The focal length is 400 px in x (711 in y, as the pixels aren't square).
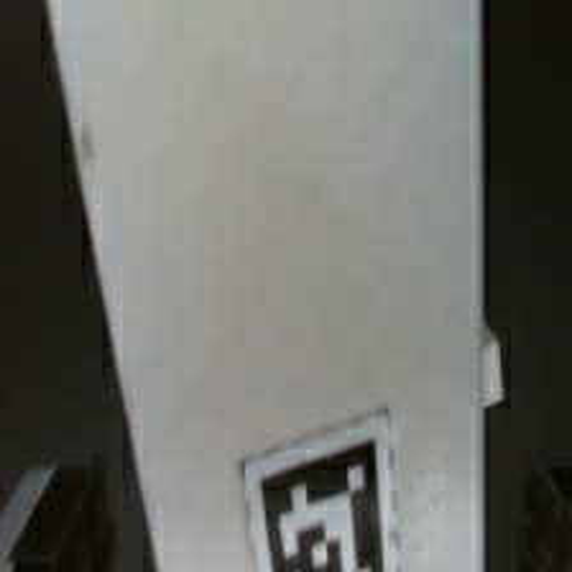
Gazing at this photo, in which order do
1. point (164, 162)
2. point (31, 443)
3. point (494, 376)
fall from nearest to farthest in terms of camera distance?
point (164, 162) < point (494, 376) < point (31, 443)

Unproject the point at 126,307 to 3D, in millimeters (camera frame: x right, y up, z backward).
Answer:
(-25, -2, -62)

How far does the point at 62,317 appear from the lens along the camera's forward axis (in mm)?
245

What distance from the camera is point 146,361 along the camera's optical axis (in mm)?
63

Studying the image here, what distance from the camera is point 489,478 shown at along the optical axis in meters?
0.270

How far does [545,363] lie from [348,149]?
250mm

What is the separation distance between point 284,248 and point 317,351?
11 millimetres

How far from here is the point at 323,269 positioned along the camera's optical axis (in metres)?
0.062

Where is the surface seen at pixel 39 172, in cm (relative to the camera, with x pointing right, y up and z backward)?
(-14.1, 3.4, -22.7)

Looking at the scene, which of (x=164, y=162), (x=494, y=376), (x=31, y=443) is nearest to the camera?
(x=164, y=162)

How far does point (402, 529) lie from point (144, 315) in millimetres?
48

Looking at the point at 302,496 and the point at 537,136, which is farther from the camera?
the point at 537,136

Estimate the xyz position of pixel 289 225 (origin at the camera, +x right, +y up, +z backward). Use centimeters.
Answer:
(0.0, 0.5, -6.0)

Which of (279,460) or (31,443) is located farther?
(31,443)

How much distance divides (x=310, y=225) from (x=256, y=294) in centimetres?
1.0

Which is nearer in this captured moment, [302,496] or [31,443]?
[302,496]

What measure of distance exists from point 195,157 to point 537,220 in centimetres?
23.9

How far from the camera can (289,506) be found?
2.73 inches

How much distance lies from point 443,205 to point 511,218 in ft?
0.676

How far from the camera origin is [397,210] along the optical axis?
0.061m

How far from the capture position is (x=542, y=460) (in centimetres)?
26.7

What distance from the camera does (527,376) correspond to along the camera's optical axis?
25.5 cm

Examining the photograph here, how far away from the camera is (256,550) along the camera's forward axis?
0.230 feet
